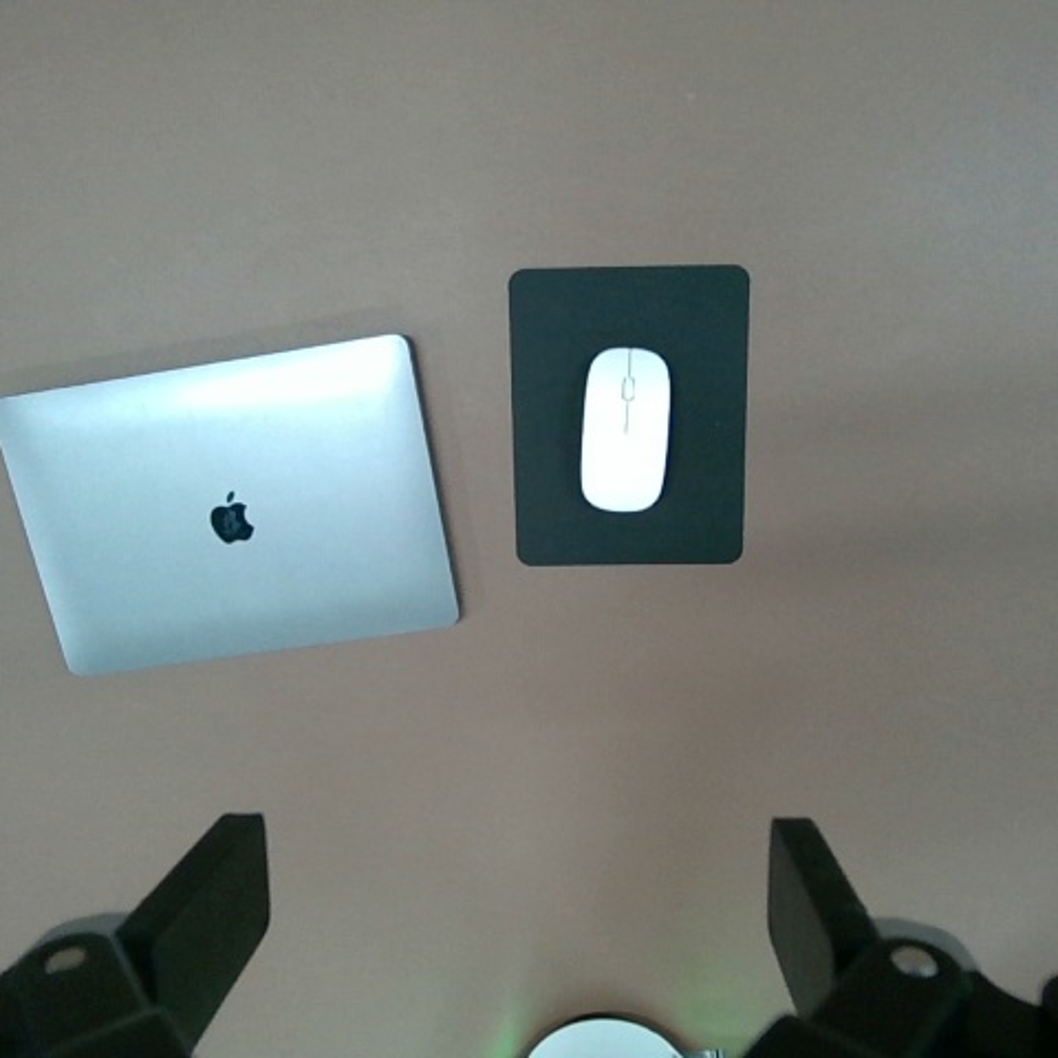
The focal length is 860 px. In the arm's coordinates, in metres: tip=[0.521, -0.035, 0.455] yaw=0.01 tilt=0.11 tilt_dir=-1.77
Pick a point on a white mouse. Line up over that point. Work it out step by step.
White mouse: at (631, 384)
Where the gripper would land: (570, 502)
Error right in the image ≈ 0.043 m
Error up in the image ≈ 0.084 m
Image right, in the arm's axes = (cos(yaw), sin(yaw)) = (cos(0.01), sin(0.01)) = (1.000, 0.010)
Image up, in the arm's axes = (-sin(yaw), cos(yaw)) = (-0.010, 1.000)
Move = error right × image right + error up × image up = 0.043 × (1.000, 0.010) + 0.084 × (-0.010, 1.000) = (0.042, 0.084) m
New position = tip + move = (0.521, -0.035) + (0.042, 0.084) = (0.563, 0.049) m
Distance to move = √(0.042² + 0.084²) = 0.094 m
Lined up before moving (within 0.02 m)? 0.094 ≥ 0.02, so no
